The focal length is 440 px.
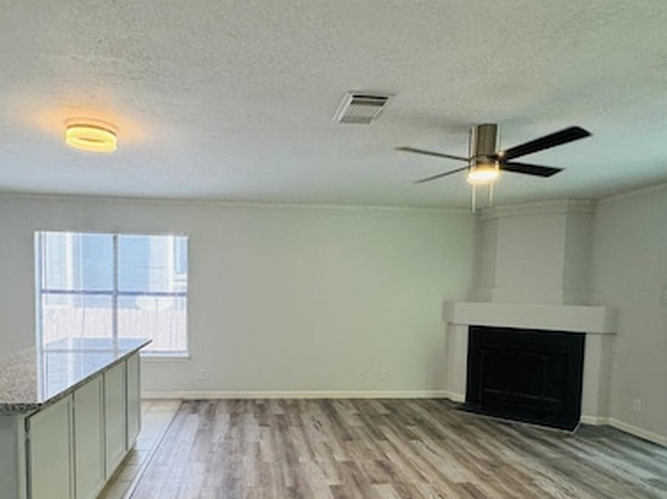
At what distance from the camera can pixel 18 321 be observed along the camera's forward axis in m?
5.01

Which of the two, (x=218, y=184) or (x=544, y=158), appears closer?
(x=544, y=158)

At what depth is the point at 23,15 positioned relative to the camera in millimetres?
1778

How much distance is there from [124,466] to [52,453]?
148 cm

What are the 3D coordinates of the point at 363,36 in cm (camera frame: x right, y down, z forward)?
(10, -87, 206)

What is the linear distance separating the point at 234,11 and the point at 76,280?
4.71 m

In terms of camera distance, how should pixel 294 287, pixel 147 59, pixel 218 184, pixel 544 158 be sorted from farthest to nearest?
pixel 294 287 > pixel 218 184 > pixel 544 158 > pixel 147 59

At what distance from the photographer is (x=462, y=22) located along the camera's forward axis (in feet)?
6.54

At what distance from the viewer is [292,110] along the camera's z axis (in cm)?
282

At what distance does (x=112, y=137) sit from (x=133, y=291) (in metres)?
3.09

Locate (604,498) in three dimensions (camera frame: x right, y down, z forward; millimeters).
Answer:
(1900, 1788, 3109)

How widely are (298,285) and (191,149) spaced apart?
8.82ft

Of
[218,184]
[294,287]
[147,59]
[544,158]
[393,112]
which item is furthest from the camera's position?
[294,287]

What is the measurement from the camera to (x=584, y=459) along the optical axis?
153 inches

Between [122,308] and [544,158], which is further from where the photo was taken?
[122,308]

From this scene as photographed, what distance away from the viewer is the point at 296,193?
5.23 m

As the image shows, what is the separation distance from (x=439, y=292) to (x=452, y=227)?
2.95 feet

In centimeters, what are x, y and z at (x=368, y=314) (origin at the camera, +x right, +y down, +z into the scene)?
(44, 92, 597)

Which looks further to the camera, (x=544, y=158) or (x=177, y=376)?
(x=177, y=376)

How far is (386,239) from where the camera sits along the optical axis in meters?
6.11

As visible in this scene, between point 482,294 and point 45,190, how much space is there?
5.60 meters

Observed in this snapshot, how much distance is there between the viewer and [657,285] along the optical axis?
4.74 meters

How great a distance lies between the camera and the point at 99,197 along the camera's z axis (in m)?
5.34
